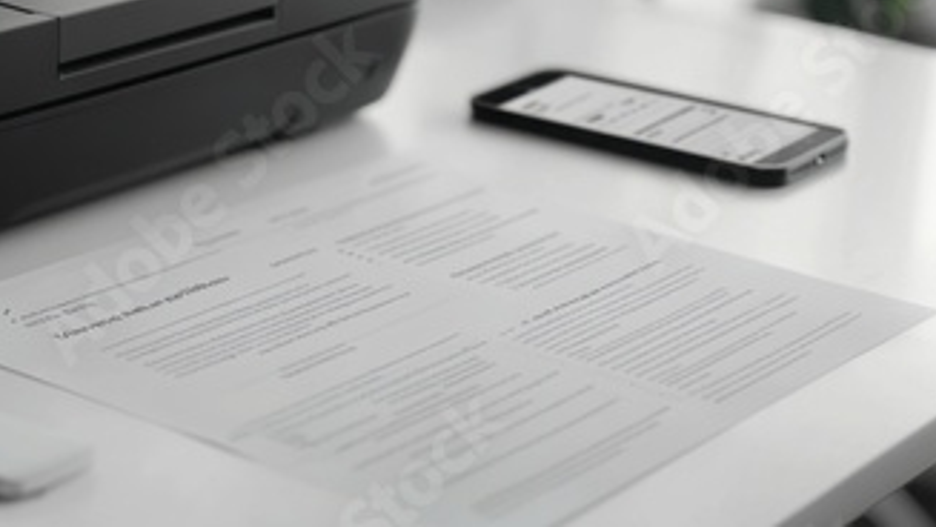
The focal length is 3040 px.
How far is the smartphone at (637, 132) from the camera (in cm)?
129.2
